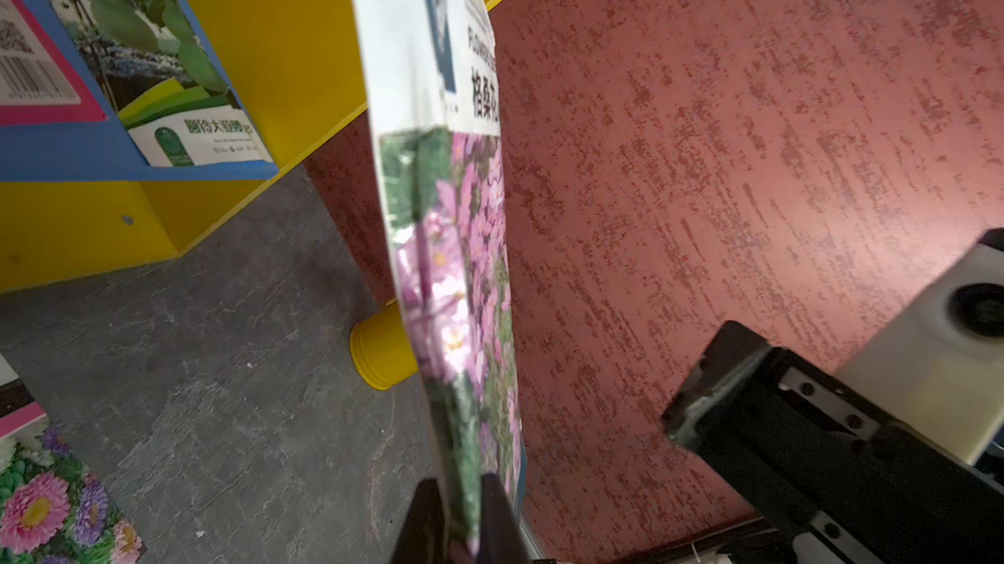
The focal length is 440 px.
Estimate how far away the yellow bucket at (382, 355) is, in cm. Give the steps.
True size ≈ 8.8 cm
Edges: (370, 317), (392, 385)
Size in pixels = sqrt((392 - 370)^2 + (385 - 317)^2) = 71 px
Depth = focal length * true size / size in pixels = 440 * 8.8 / 71 = 54.5 cm
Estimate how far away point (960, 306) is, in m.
0.167
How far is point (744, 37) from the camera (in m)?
0.576
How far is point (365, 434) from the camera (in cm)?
52.2
